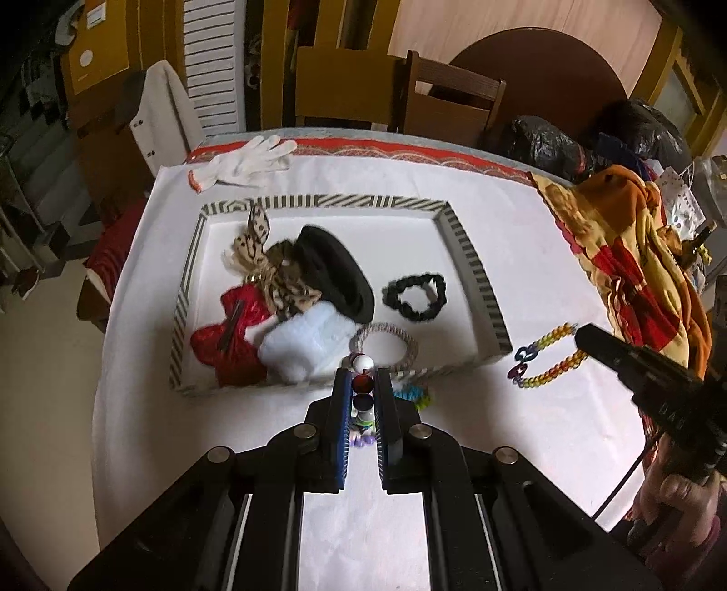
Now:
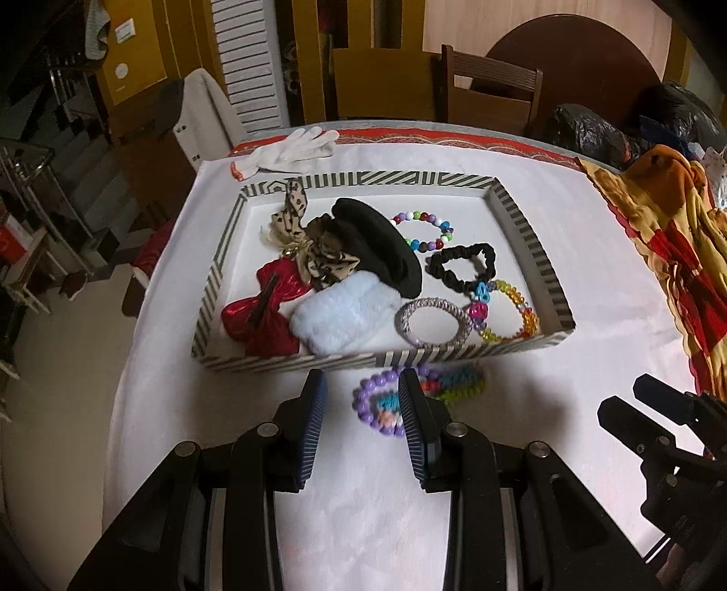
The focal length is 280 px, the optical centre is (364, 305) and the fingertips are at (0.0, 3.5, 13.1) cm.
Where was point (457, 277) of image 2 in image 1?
[412, 309]
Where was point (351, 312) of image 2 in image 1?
[312, 341]
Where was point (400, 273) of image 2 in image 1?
[357, 304]
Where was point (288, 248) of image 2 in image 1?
[252, 276]
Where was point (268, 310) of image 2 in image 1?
[236, 337]
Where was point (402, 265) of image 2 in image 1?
[358, 297]
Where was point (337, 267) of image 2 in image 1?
[300, 299]
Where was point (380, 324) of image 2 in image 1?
[337, 351]
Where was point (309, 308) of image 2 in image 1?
[275, 339]
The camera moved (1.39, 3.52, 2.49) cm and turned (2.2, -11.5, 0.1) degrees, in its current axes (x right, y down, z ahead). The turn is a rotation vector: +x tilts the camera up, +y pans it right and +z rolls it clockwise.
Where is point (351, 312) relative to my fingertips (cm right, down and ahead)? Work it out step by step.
In image 1: (312, 341)
Lens distortion: small
With the camera's turn undone = (312, 341) rotated by (-2.2, 11.5, -0.1) degrees = (369, 351)
Shift in y = 351 - 312 = 39 px
Pixels from centre = 351 - 305 = 46 px
Depth = (focal length · move down - pixels from centre · move ahead) / shift = (280 · 3.52 - 46 · 2.49) / 39 = (985.6 - 114.54) / 39 = 871.06 / 39 = 22.3 cm
Right of the camera = (x - centre x) · depth / focal length = (351 - 364) · 22.3 / 280 = -1.0 cm
Down from the camera = (y - centre y) · depth / focal length = (312 - 305) · 22.3 / 280 = 0.6 cm
From the fingertips = (right, down, depth) - fingertips = (-1.0, 0.6, 22.3) - (0.0, 3.5, 13.1) = (-1.0, -2.9, 9.2) cm
Between the fingers? no
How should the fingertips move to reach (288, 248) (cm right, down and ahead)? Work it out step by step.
In image 1: (252, 276)
Lens distortion: small
With the camera's turn undone = (252, 276) rotated by (-2.2, 11.5, -0.1) degrees = (313, 288)
Shift in y = 288 - 248 = 40 px
Pixels from centre = 288 - 305 = -17 px
Depth = (focal length · move down - pixels from centre · move ahead) / shift = (280 · 3.52 - (-17) · 2.49) / 40 = (985.6 - (-42.33)) / 40 = 1027.93 / 40 = 25.7 cm
Right of the camera ≈ -7.3 cm
Down from the camera ≈ -5.4 cm
From the fingertips = (right, down, depth) - fingertips = (-7.3, -5.4, 25.7) - (0.0, 3.5, 13.1) = (-7.3, -8.9, 12.6) cm
Between the fingers? no
